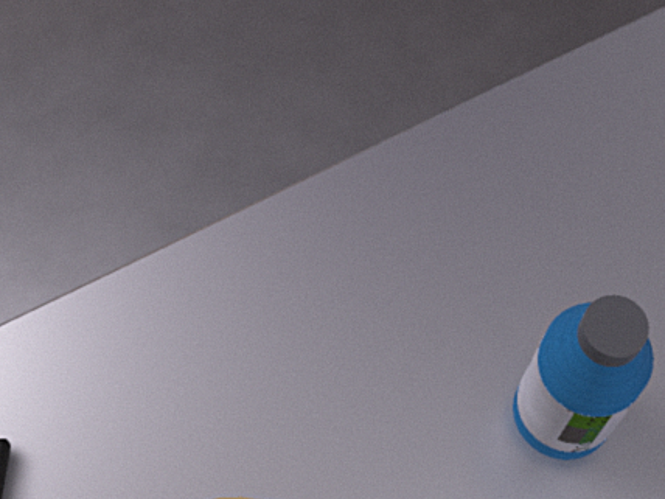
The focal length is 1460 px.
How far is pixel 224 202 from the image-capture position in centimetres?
170.8

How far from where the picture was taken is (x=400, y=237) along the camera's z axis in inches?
31.47

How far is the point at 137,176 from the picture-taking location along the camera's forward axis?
1.717 m

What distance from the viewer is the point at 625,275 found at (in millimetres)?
796

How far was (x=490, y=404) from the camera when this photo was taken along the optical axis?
76.2 cm

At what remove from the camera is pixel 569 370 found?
0.668 metres

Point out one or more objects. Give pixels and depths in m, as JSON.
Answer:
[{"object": "bottle", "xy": [584, 376], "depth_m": 0.664}]

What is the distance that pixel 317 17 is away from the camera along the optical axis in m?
1.817
